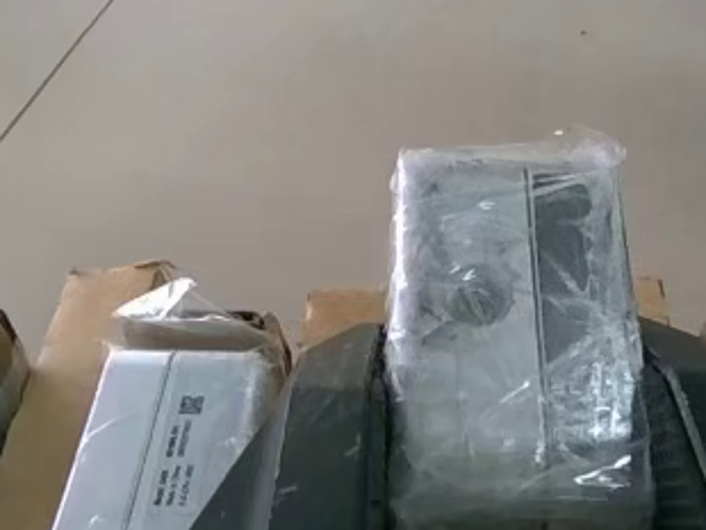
Operator: The spot at (347, 105) — depth in cm?
Robot: about 25.0cm
Operator: Please identify which of the spot at (244, 424) and the spot at (247, 92) is nearest the camera.
Robot: the spot at (244, 424)
Operator: Which object has the greater depth, the spot at (187, 153) or the spot at (415, 171)?
Robot: the spot at (187, 153)
Operator: Find the depth of the spot at (124, 476). Measure in cm.
Robot: about 11.4cm
Operator: Depth reading at the spot at (452, 35) in cm?
Robot: about 27.2cm
